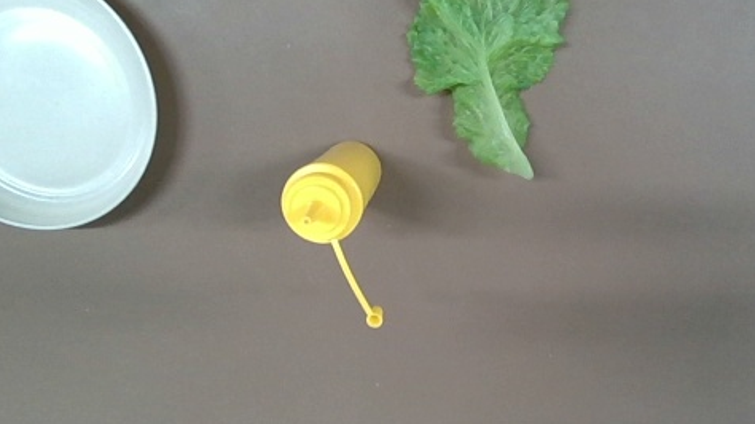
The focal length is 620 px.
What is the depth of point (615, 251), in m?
0.509
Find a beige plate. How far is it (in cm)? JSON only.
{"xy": [32, 90], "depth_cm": 47.4}
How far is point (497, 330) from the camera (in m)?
0.528
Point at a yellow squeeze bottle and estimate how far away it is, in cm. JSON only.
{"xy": [330, 195], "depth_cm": 34.8}
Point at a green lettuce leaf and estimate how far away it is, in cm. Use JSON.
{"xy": [485, 31], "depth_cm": 44.8}
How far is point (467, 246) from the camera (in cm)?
51.0
